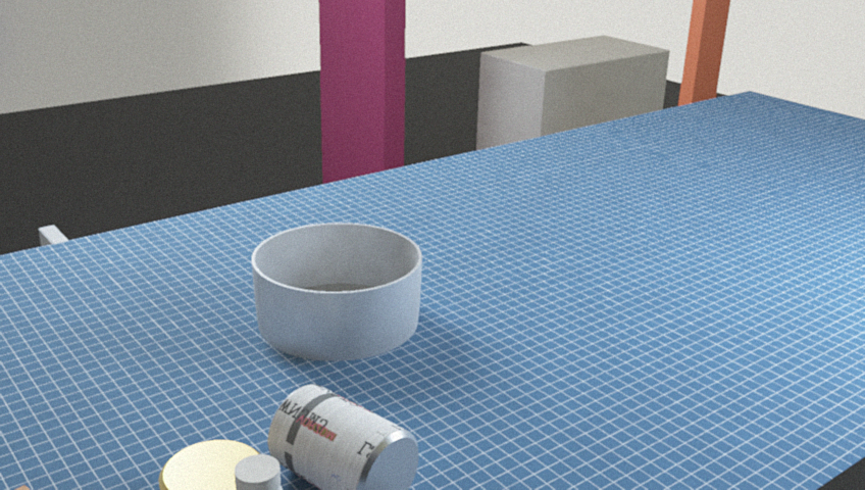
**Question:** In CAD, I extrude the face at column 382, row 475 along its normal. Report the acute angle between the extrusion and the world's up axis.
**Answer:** 90°.

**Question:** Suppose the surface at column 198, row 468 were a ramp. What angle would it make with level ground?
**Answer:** 0°.

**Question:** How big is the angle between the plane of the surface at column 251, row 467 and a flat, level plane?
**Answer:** 0°.

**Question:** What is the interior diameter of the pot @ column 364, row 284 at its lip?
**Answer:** 18.0 cm.

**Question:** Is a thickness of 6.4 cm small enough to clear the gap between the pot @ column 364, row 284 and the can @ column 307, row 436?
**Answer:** Yes.

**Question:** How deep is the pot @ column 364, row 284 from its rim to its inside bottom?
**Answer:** 7.8 cm.

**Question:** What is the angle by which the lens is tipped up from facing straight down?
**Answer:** 66°.

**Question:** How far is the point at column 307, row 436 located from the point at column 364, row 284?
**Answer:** 39.5 cm.

